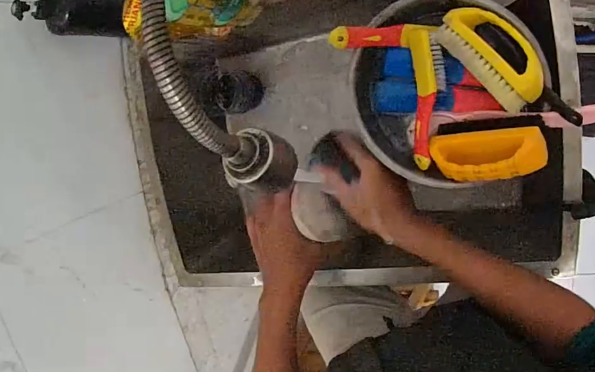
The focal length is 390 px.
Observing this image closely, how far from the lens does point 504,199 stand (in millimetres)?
574

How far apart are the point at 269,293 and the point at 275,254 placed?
0.046 m

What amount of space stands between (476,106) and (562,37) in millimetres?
136

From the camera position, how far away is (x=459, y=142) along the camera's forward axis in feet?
1.188

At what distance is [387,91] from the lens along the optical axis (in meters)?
0.421

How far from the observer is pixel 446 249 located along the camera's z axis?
387 mm

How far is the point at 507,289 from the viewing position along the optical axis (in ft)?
1.112

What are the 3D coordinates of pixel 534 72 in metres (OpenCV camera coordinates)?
(0.206, -0.112, 0.297)

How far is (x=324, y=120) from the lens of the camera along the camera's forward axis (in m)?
0.679

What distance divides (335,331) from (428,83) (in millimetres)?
393

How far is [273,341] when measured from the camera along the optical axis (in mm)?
413

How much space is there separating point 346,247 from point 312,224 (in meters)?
0.069

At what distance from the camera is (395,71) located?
1.342 feet

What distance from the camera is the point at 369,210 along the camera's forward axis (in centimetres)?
42.6

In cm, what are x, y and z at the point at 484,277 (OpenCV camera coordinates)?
(18.8, 8.9, 35.5)

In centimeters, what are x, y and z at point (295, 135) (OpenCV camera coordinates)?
(-0.5, -8.9, 69.9)
